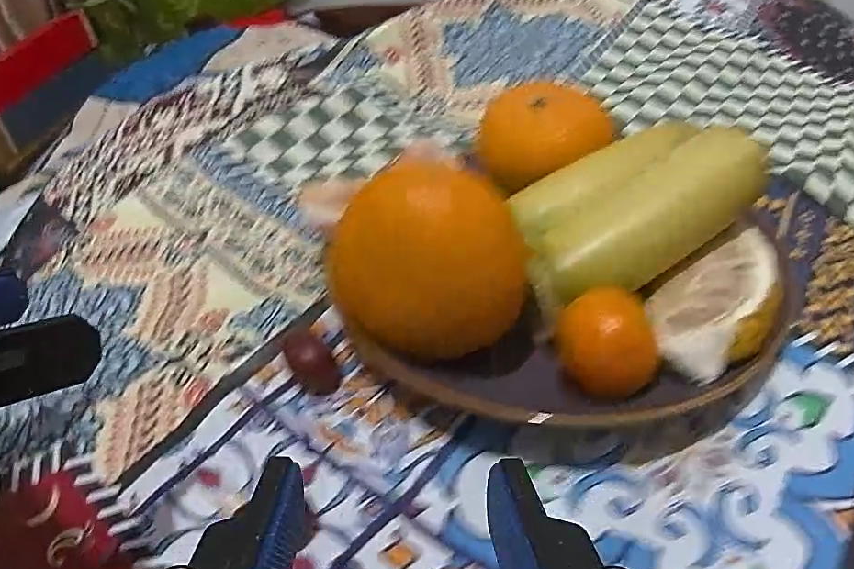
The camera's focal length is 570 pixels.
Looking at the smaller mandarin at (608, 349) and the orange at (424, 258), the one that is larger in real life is the orange.
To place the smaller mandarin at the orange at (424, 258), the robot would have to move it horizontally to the left in the image.
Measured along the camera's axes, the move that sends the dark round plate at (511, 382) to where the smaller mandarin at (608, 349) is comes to 23 mm to the right, 11 mm up and 27 mm back.
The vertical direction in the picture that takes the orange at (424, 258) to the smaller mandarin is down.
